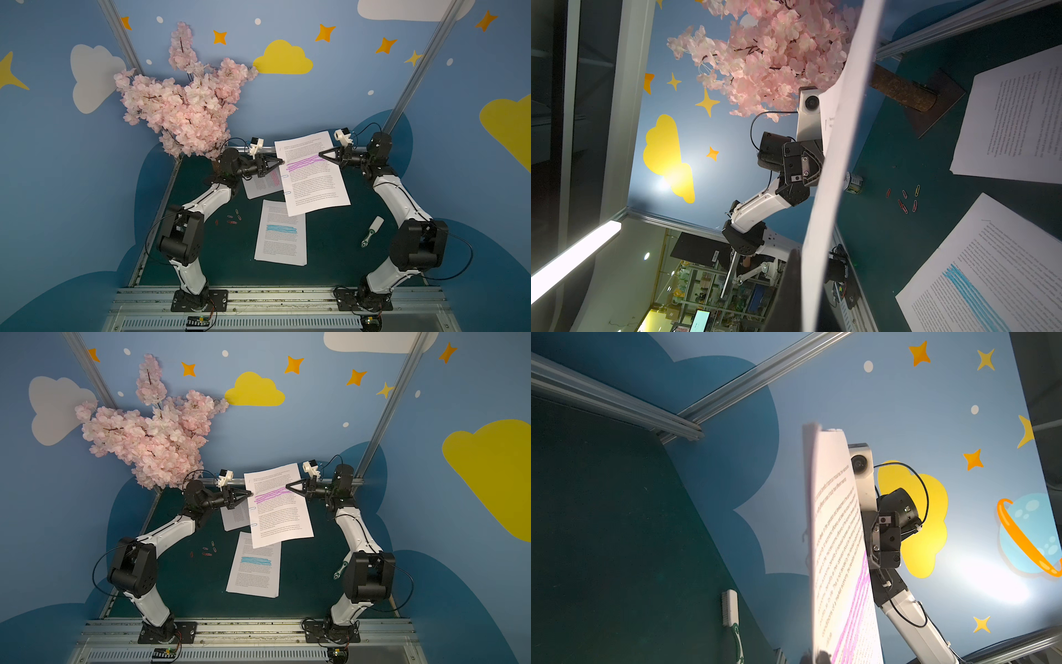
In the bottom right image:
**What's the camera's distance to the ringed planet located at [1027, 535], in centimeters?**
61.8 centimeters.

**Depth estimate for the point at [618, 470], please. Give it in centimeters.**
47.9 centimeters.

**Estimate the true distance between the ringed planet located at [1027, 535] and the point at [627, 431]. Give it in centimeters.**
107.6 centimeters.

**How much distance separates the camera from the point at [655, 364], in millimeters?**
487 millimeters.

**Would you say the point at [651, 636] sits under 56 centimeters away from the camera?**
Yes.

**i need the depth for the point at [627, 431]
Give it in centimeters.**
55.5 centimeters.

